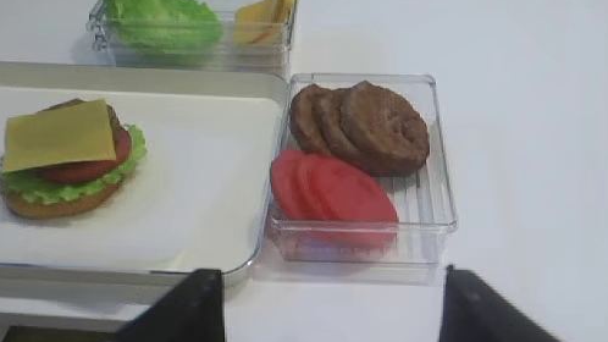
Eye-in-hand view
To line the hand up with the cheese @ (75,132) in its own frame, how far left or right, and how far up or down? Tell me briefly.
The gripper should go 8.3 inches left and 2.7 inches down.

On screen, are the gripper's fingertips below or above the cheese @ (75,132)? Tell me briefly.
In the shot, the gripper's fingertips are below the cheese @ (75,132).

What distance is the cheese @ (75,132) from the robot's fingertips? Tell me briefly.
That's about 17.1 inches.

